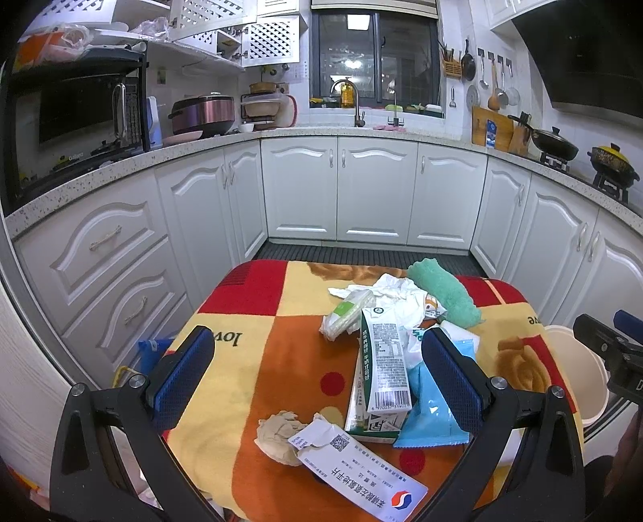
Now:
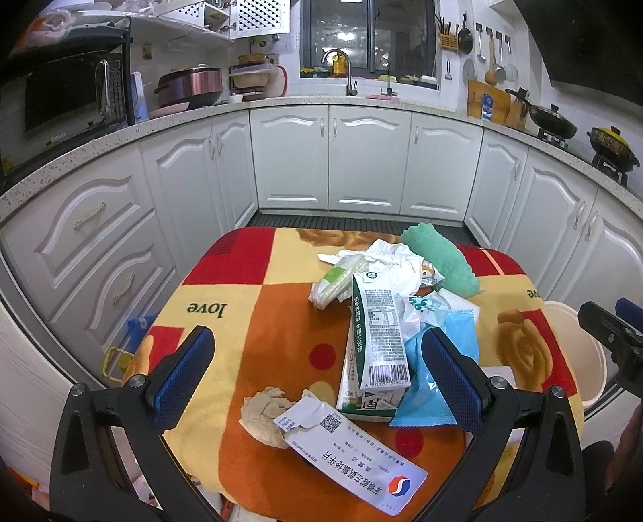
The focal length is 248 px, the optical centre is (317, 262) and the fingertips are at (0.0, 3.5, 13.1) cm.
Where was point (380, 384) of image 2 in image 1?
[385, 407]
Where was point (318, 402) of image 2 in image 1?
[328, 424]
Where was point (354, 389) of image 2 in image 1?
[361, 413]
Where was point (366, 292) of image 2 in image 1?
[373, 326]
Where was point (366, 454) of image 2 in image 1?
[371, 471]
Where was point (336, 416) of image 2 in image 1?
[345, 437]
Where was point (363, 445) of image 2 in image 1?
[369, 462]
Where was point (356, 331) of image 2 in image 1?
[363, 361]
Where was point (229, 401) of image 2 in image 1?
[244, 422]
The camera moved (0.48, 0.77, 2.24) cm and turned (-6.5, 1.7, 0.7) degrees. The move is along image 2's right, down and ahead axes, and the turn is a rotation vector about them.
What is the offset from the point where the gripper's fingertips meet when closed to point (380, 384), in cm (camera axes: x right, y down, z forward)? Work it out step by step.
Match in image 1: (385, 407)
Lens distortion: too large to triangulate
Depth: about 14.2 cm
Right of the camera: about 4.0 cm
Down from the camera: about 7.8 cm
Offset = (right, down, depth) - fingertips = (4.0, 7.8, 14.2) - (0.0, 3.5, 13.1) = (4.0, 4.3, 1.1) cm
Between the fingers? no
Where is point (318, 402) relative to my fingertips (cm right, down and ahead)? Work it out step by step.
Match in image 1: (328, 424)
Lens distortion: too large to triangulate
Depth: about 16.8 cm
Right of the camera: about 0.0 cm
Down from the camera: about 10.6 cm
Offset = (right, down, depth) - fingertips = (0.0, 10.6, 16.8) - (0.0, 3.5, 13.1) = (0.0, 7.1, 3.7) cm
Between the fingers? no
